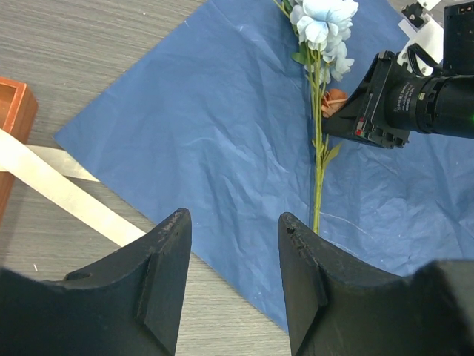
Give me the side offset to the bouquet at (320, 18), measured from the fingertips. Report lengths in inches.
Roughly 4.1 in right.
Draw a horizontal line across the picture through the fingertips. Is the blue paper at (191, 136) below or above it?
In the picture, the blue paper at (191, 136) is above the fingertips.
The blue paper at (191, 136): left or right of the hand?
Going by the photo, left.
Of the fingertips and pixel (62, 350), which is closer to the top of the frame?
The fingertips are nearer the top of the frame than pixel (62, 350).
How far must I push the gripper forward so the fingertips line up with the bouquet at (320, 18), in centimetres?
Looks like 32.4 cm.
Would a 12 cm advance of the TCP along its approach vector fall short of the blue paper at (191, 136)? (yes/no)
Yes.
